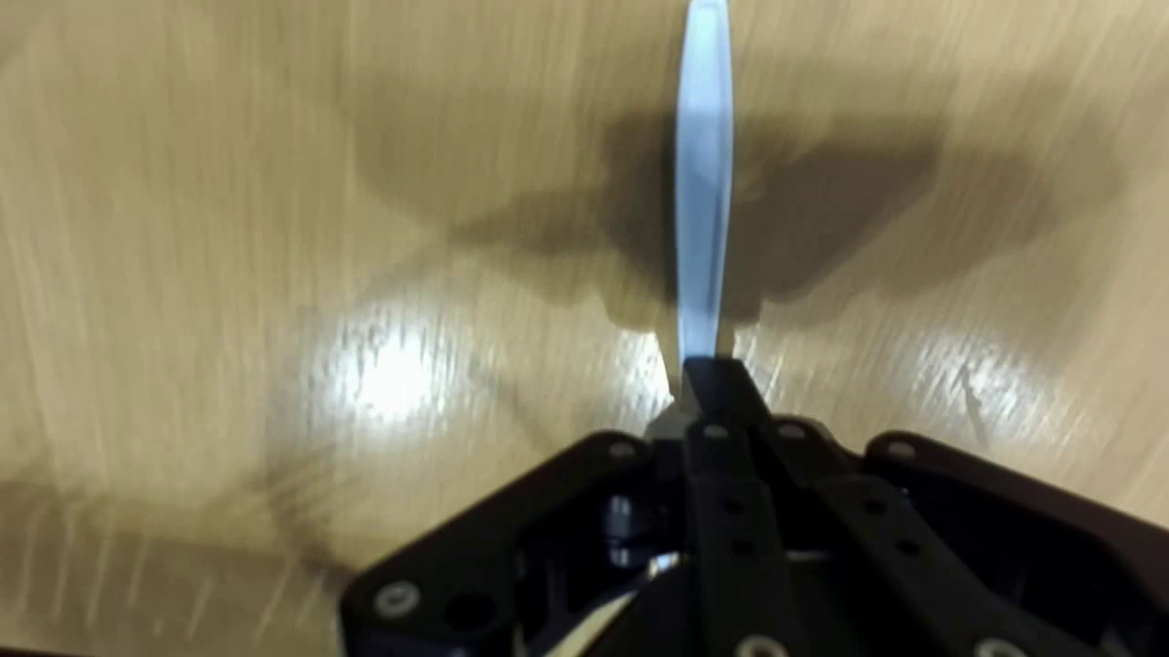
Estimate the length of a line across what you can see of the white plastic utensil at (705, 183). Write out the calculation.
Physical span ≈ 1.3 cm
Opposite edges: (674, 183), (731, 183)
Apparent span = 731 - 674 = 57 px
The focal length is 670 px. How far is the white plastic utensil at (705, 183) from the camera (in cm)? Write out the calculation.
Distance from the camera = focal length × physical span / apparent span = 670 × 1.3 / 57 = 15.3 cm
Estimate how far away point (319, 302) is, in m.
0.162
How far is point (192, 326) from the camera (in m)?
0.165
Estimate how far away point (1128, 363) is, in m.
0.176
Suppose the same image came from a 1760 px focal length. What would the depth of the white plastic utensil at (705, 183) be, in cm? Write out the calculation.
Distance from the camera = focal length × physical span / apparent span = 1760 × 1.3 / 57 = 40.1 cm
